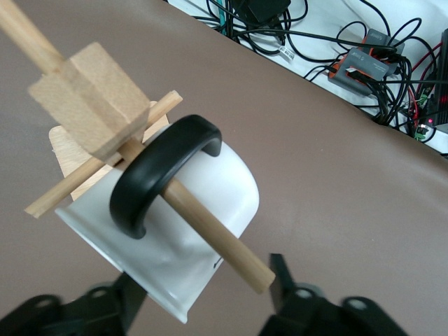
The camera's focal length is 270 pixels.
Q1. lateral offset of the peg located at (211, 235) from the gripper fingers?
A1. right by 5 millimetres

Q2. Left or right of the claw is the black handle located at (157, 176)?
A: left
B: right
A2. A

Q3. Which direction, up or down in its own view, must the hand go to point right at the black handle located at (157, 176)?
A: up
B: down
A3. A

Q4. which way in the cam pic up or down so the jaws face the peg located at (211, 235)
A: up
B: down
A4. A

